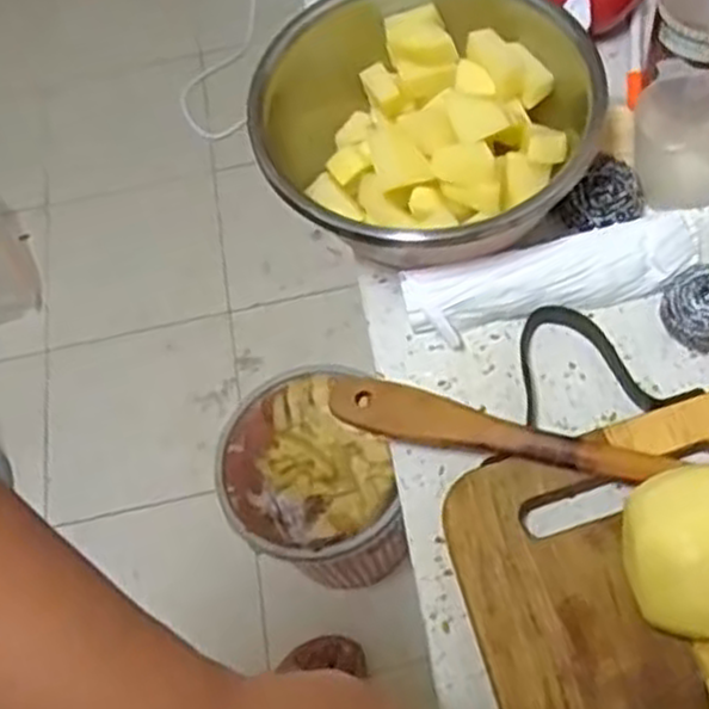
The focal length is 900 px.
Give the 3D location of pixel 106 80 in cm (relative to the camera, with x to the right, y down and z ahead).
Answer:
(-50.3, -56.4, 187.9)

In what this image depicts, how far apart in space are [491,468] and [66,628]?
0.259m

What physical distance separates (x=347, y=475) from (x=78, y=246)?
0.774 meters

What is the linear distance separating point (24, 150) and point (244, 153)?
423 mm

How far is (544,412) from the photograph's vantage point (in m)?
0.521

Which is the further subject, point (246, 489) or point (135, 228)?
point (135, 228)

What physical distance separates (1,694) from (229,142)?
1433 mm

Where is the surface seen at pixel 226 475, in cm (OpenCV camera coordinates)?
(-14.9, 14.2, 110.0)

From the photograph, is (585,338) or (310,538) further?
(310,538)

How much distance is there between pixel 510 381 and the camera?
0.541m

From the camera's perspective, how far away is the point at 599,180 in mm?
555

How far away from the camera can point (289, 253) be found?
1552 mm

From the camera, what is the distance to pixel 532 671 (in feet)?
1.464

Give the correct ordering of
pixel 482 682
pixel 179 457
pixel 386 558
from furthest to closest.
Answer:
pixel 179 457 > pixel 386 558 > pixel 482 682

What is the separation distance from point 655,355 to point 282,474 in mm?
643

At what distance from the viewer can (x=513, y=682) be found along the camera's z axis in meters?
0.446

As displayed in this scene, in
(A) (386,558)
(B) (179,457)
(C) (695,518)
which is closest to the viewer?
(C) (695,518)

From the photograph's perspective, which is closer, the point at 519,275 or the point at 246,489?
the point at 519,275

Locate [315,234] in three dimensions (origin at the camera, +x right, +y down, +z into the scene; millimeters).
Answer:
(-65, -209, 1562)

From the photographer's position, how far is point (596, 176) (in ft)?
1.819

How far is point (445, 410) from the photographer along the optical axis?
508 millimetres

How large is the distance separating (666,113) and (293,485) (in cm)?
65.7

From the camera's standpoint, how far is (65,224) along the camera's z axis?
1.654m
